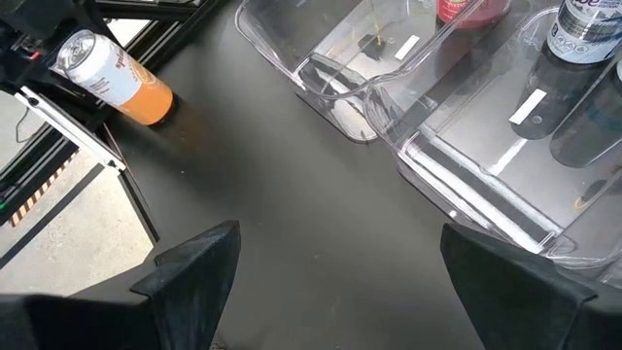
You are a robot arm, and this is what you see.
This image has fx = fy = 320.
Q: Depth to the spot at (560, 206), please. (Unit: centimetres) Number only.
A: 25.5
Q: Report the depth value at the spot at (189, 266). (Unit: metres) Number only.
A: 0.072
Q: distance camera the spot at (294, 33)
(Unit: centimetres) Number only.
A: 42.2
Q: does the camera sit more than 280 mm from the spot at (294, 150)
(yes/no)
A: Yes
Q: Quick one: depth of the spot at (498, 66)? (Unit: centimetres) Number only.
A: 31.0
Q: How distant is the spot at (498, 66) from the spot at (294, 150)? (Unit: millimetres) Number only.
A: 226
